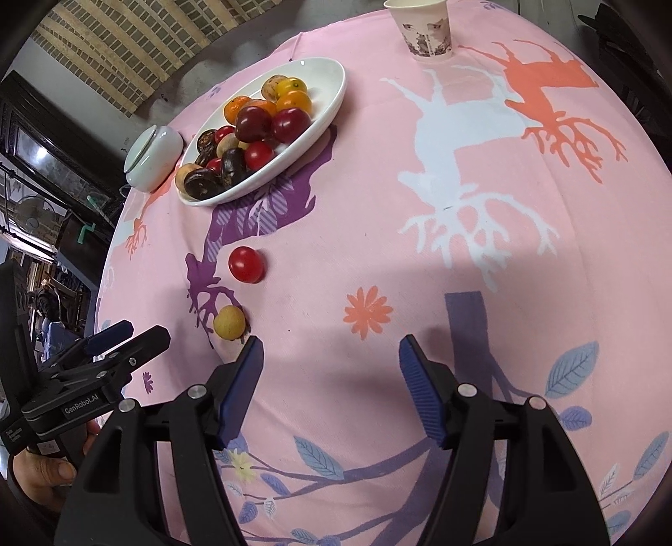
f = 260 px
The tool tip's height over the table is 4 centimetres.
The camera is 16 centimetres above the table.
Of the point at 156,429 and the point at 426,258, the point at 156,429 is higher.
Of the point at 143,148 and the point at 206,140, the point at 143,148 is higher.
